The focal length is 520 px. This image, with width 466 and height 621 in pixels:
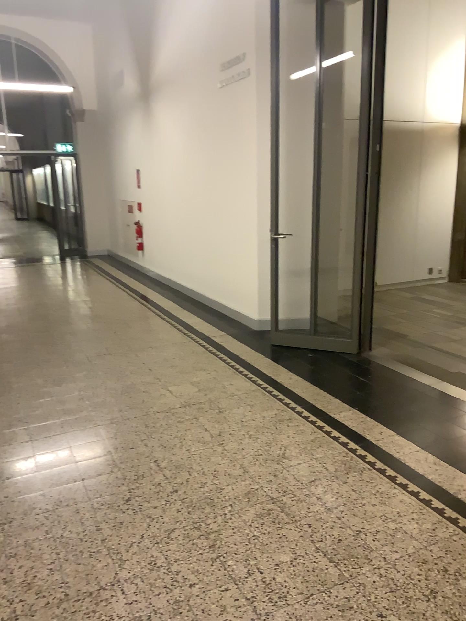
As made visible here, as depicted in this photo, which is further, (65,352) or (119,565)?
(65,352)

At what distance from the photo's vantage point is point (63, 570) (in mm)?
2096

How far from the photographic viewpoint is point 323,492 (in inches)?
102

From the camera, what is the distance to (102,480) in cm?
271

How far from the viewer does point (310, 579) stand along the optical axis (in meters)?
2.02

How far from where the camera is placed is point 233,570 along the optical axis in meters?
2.07

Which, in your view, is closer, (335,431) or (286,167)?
(335,431)

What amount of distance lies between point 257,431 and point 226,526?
0.93 meters

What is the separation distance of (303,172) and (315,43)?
3.29ft

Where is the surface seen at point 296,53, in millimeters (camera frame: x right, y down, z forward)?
(524, -2045, 4227)

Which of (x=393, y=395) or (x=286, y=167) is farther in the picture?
(x=286, y=167)

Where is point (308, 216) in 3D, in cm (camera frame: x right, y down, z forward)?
(67, -77, 454)

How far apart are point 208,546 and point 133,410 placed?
149cm

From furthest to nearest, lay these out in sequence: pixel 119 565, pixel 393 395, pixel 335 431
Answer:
pixel 393 395, pixel 335 431, pixel 119 565

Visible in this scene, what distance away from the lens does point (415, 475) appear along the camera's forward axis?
269 cm

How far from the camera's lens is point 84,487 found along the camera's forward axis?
104 inches

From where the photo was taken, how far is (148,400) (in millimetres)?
3701

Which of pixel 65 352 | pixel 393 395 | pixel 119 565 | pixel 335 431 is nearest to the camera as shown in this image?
pixel 119 565

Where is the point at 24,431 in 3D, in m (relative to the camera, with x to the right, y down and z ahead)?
(-1.31, 0.81, 3.26)

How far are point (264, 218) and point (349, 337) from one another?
134 centimetres

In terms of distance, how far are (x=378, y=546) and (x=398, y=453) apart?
0.81 meters

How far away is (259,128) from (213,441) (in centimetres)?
282

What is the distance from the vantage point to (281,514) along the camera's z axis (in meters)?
2.41
